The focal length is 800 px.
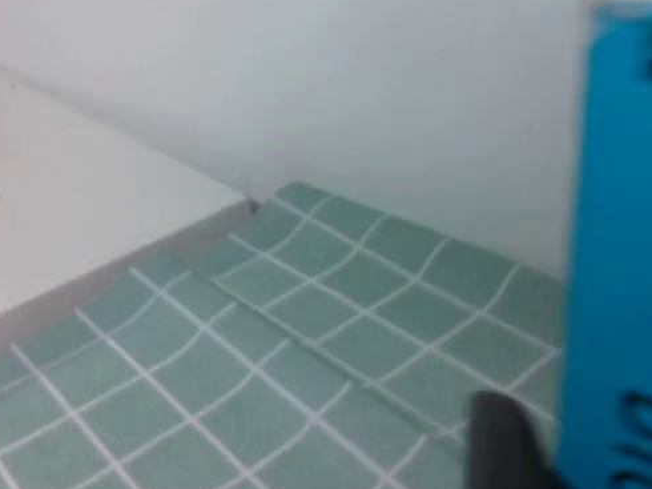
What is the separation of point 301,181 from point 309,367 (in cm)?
19.8

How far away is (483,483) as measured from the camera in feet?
0.29

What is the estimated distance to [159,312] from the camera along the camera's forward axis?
47.2cm

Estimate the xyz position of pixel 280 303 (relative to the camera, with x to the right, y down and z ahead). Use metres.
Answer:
(-0.027, 0.034, 0.465)

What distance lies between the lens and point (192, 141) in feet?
2.18

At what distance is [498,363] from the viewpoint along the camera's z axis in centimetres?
40.4

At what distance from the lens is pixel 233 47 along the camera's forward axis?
560mm

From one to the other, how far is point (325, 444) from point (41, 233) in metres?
0.29

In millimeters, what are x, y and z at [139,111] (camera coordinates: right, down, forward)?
(-163, -117, 701)

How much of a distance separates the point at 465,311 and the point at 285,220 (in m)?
0.15

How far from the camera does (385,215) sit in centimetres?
53.0

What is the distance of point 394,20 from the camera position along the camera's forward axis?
445mm

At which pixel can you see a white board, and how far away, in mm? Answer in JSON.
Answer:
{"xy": [9, 195], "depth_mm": 614}

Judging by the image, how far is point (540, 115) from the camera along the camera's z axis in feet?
1.33

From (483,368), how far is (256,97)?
27.0 centimetres

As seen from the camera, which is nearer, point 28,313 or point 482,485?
point 482,485

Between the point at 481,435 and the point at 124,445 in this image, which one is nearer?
the point at 481,435

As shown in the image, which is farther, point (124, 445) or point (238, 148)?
point (238, 148)
